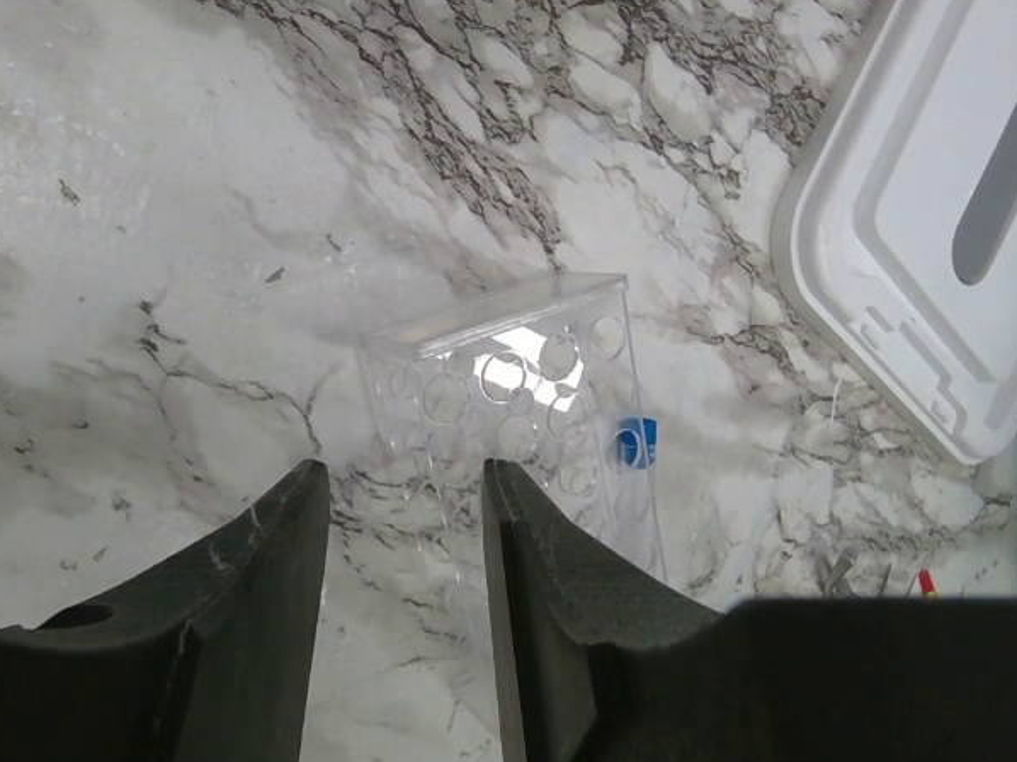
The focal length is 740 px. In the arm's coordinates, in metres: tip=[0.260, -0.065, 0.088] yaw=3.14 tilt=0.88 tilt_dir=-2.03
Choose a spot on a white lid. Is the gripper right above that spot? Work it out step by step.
White lid: pixel (951, 191)
Where the gripper would land: (295, 421)
Offset right in the image ≈ 0.300 m
Offset up in the image ≈ 0.084 m
Image right, in the arm's axes = (cos(yaw), sin(yaw)) = (cos(3.14), sin(3.14)) = (-1.000, 0.002)
Image up, in the arm's axes = (-sin(yaw), cos(yaw)) = (-0.002, -1.000)
Move = offset right * image right + offset up * image up = 0.300 * (-1.000, 0.002) + 0.084 * (-0.002, -1.000) = (-0.300, -0.083) m
Goal = tip + move = (0.260, -0.065) + (-0.300, -0.083) = (-0.040, -0.148) m
Distance to move = sqrt((-0.300)^2 + (-0.083)^2) = 0.311 m
Lined up (within 0.02 m)? 0.311 >= 0.02, so no
